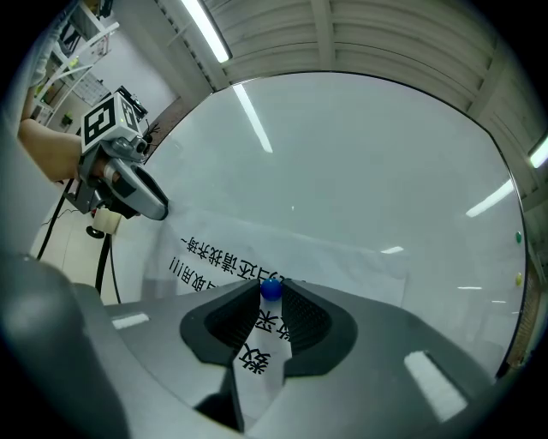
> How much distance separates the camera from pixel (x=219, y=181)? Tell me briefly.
Around 17.0 cm.
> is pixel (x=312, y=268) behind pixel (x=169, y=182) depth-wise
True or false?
False.
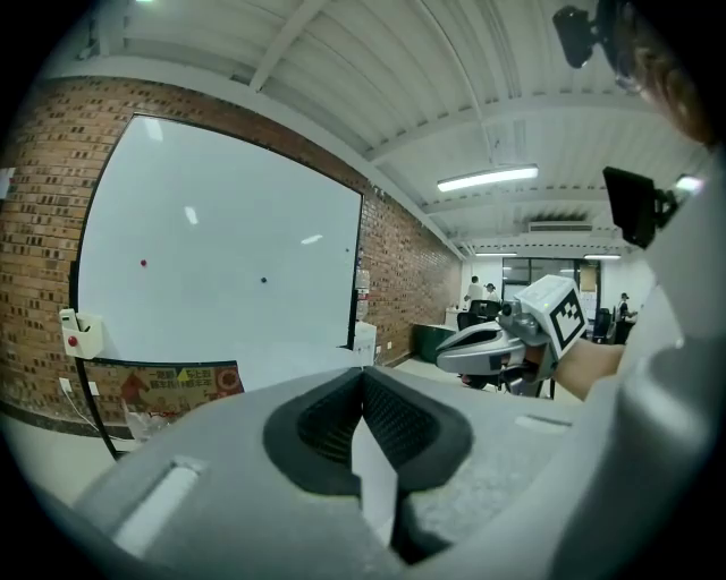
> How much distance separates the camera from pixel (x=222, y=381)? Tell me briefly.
Around 58.1 cm.
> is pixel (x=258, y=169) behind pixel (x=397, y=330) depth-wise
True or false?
False.
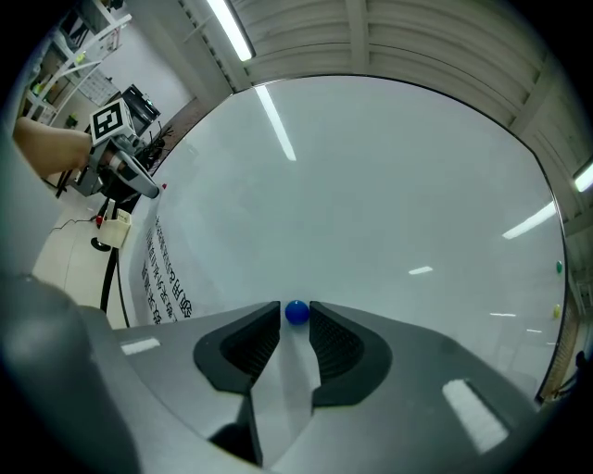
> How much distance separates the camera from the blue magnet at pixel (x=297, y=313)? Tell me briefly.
Around 10.4 cm.
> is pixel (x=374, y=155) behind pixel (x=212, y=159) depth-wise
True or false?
False.
